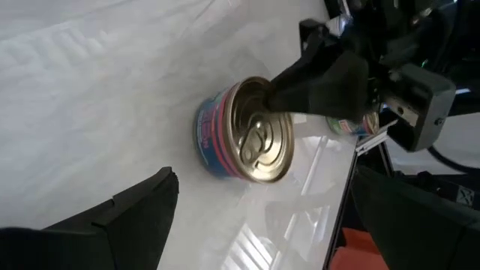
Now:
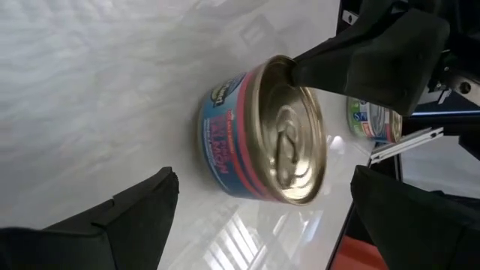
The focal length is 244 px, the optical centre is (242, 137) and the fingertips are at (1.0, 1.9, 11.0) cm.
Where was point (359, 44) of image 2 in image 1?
[313, 78]
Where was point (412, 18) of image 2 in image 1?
[344, 59]
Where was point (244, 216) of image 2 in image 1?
[253, 226]
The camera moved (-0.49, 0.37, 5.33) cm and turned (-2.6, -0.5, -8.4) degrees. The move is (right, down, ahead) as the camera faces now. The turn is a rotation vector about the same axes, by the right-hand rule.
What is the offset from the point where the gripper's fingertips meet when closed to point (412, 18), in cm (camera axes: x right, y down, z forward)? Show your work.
Same point in image 1: (344, 59)
Lens distortion: small
Without the rotation = (344, 59) rotated by (2.6, 0.5, 8.4) degrees = (359, 63)
Disparity in x = 359 - 412 = -53 px
Pixels from centre = 359 - 242 = 117 px
Depth = (focal length · move right - pixels from centre · move ahead) / disparity = (244 · (-0.49) - 117 · 5.33) / (-53) = (-119.56 - 623.61) / (-53) = -743.17 / (-53) = 14.0 cm
Right of the camera ≈ 9.9 cm
Down from the camera ≈ -6.9 cm
From the fingertips = (right, down, depth) - fingertips = (9.9, -6.9, 14.0) - (1.0, 1.9, 11.0) = (8.9, -8.8, 3.0) cm
Is that point where the fingertips would close? no
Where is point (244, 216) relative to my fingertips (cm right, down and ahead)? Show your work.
Same point in image 1: (253, 226)
Lens distortion: small
Without the rotation = (253, 226) rotated by (2.6, 0.5, 8.4) degrees = (243, 214)
Disparity in y = 214 - 216 = -2 px, too small to triangulate
Depth ≈ 18.6 cm
Right of the camera = (x - centre x) · depth / focal length = (244 - 242) · 18.6 / 244 = 0.2 cm
Down from the camera = (y - centre y) · depth / focal length = (216 - 137) · 18.6 / 244 = 6.0 cm
From the fingertips = (right, down, depth) - fingertips = (0.2, 6.0, 18.6) - (1.0, 1.9, 11.0) = (-0.8, 4.1, 7.6) cm
Is that point where the fingertips would close? no
